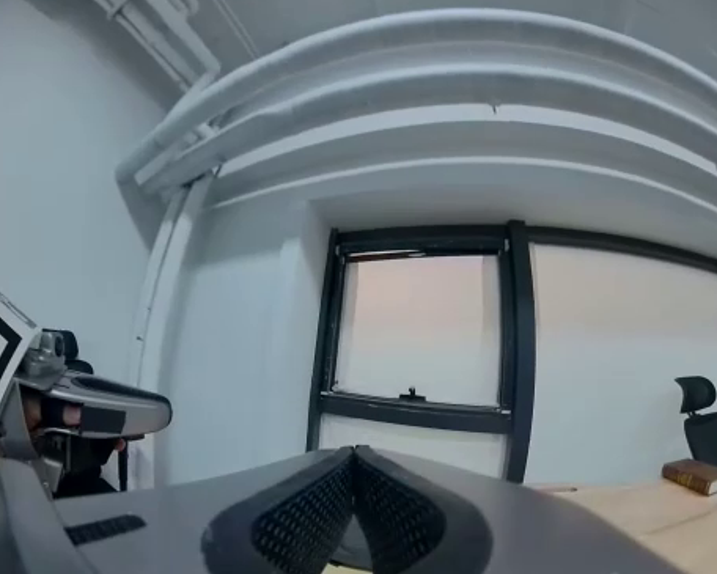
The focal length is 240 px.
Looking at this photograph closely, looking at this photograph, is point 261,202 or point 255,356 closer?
point 255,356

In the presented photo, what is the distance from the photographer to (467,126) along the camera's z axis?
83.8 cm

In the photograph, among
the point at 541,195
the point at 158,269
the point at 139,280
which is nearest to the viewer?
the point at 541,195

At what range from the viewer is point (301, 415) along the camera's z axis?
3.075ft

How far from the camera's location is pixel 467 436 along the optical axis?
81.9 cm

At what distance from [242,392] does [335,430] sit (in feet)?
1.513

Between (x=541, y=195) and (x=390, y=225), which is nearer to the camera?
(x=541, y=195)

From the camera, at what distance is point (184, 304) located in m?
1.153

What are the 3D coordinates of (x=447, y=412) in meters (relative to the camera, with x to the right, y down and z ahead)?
(0.375, 0.513, 0.862)

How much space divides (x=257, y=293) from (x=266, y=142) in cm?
65.2

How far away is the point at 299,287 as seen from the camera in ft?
3.223

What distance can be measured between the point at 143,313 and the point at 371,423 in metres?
1.211

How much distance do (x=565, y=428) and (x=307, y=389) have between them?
115.3 cm

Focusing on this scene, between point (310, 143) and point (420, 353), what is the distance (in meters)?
1.072

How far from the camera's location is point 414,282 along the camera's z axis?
3.708 feet

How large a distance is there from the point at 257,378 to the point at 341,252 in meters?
0.730

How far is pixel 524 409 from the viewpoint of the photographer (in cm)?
73.1

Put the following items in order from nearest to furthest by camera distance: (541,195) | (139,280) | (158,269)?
(541,195) < (158,269) < (139,280)

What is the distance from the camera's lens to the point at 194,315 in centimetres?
110.3

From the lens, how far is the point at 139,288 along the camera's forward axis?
1.139 metres

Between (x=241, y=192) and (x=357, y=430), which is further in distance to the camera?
(x=241, y=192)

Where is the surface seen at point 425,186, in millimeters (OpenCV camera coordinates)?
(261, -405, 917)

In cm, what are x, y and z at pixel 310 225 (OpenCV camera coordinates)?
(-21.6, -28.2, 107.7)
